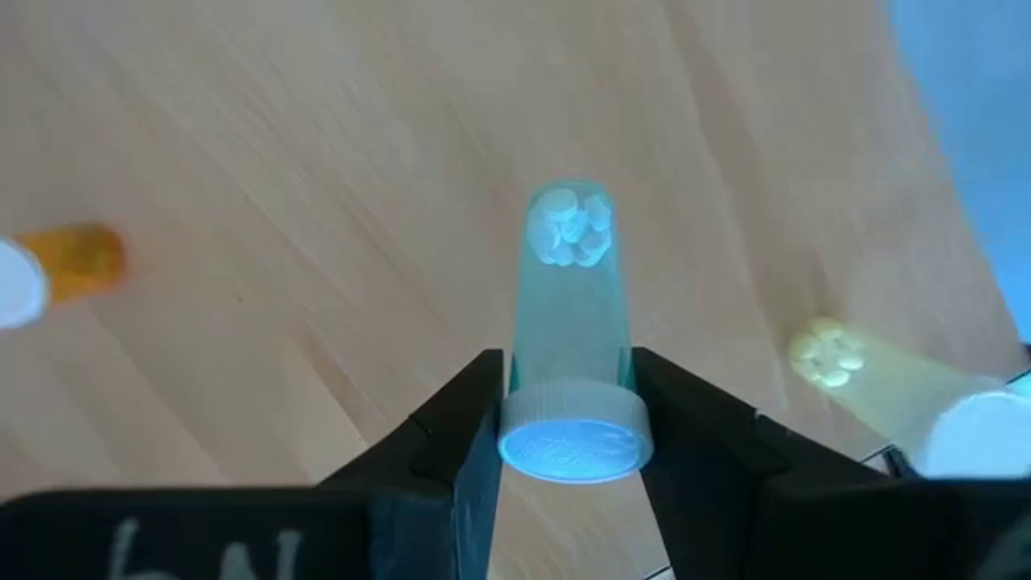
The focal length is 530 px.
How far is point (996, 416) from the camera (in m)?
0.111
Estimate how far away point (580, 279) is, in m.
0.106
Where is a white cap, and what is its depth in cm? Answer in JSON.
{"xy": [574, 440], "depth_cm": 8.4}
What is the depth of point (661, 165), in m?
0.156
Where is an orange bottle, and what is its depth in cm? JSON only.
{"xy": [62, 265], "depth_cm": 26.3}
